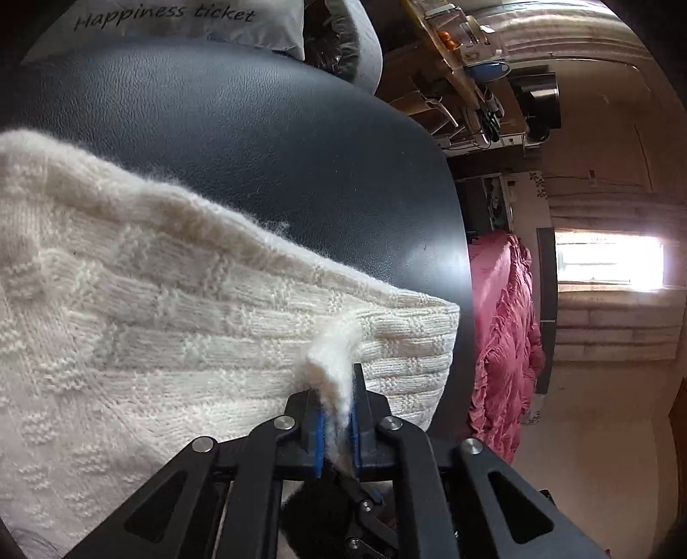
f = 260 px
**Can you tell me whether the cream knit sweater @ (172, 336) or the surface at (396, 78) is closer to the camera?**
It looks like the cream knit sweater @ (172, 336) is nearer.

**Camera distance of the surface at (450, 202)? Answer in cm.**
36.7 centimeters or so.

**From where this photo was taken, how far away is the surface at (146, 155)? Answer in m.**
It's 0.085 meters away.

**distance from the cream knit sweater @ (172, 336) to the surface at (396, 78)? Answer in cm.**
Best guess: 89.7 centimeters.

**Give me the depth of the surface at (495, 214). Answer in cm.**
Its depth is about 203.6 centimeters.

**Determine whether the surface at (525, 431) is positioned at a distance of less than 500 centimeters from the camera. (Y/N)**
Y

